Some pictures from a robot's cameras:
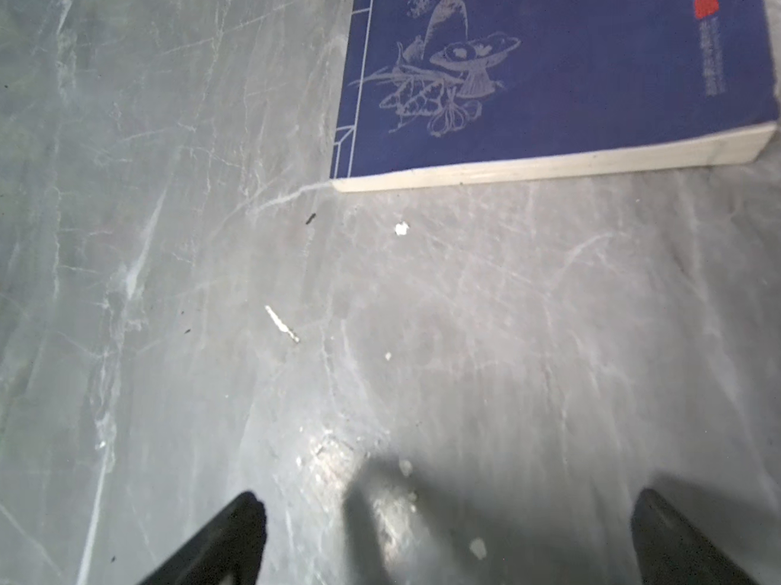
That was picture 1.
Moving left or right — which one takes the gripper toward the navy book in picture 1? right
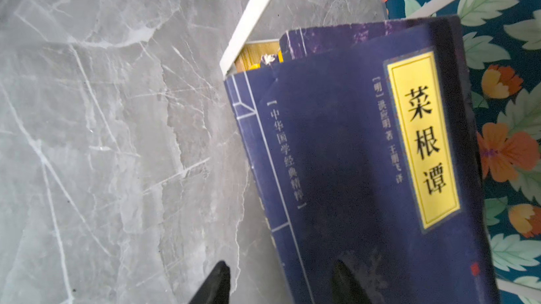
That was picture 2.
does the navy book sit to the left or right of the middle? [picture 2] right
